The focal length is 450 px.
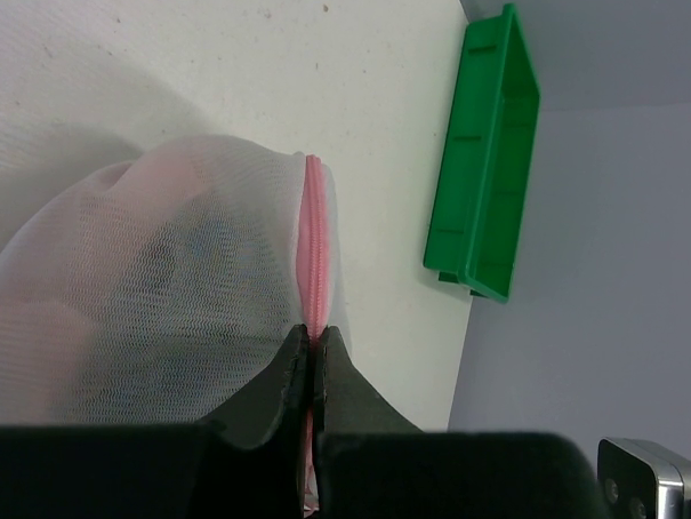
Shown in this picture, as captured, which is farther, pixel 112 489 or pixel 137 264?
pixel 137 264

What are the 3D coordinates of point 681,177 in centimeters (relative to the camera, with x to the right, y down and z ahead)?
(53.6, -13.0, 70.0)

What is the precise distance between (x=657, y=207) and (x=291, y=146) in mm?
655

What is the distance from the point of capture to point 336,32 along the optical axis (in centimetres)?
36.9

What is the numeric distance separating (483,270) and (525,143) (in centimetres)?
22.9

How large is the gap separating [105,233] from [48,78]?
89 mm

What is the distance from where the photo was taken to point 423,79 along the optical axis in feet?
1.69

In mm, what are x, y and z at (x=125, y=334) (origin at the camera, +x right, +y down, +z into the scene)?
(-78, 26, 156)

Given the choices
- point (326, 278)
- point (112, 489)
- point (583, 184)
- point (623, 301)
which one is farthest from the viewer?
point (583, 184)

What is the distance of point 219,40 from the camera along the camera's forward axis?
0.27 metres

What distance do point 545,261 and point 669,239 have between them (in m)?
0.18

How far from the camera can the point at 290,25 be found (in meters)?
0.32

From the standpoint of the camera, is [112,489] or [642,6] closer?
[112,489]

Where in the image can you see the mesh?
(169, 271)

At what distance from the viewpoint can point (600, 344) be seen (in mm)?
697

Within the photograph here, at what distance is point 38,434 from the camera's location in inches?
1.28

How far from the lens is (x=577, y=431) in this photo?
2.239 feet

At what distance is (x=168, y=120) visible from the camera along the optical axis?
25.0 centimetres
